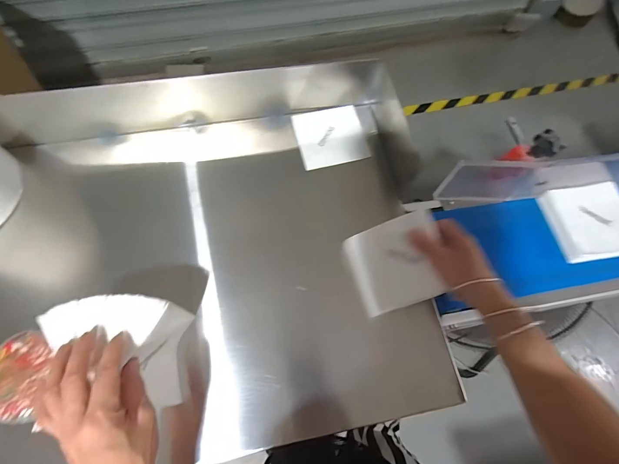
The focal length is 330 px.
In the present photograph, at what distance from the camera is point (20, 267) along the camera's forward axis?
649mm

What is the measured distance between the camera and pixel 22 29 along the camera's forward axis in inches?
56.36

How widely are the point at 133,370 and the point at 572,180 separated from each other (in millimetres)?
652

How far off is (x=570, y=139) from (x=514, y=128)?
1.431m

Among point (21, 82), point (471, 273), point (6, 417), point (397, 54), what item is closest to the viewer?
point (6, 417)

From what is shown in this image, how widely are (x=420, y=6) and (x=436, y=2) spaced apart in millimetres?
88

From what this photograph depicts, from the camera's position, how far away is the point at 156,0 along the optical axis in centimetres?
167.6

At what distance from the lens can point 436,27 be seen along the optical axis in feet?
6.777

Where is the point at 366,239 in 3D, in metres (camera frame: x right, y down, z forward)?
(0.084, 0.011, 0.489)

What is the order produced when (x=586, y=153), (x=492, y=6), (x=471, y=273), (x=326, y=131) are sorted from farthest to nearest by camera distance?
(x=492, y=6)
(x=586, y=153)
(x=326, y=131)
(x=471, y=273)

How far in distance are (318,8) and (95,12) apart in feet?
4.022

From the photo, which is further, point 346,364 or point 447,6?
point 447,6

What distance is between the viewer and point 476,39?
6.560 feet

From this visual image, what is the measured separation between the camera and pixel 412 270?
45.8cm

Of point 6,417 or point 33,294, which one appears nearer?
point 6,417

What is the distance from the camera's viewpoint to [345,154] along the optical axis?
56.1 cm

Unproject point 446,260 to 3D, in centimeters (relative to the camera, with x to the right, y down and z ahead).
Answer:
(18.2, 3.7, 44.1)

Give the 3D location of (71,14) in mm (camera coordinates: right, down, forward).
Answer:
(-1074, -982, 1492)

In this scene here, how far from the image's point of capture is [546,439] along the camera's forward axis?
354 mm

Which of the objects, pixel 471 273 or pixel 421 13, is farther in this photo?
pixel 421 13

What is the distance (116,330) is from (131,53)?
189.5 cm

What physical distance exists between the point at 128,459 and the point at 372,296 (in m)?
0.325

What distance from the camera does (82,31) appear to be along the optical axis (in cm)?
157.1
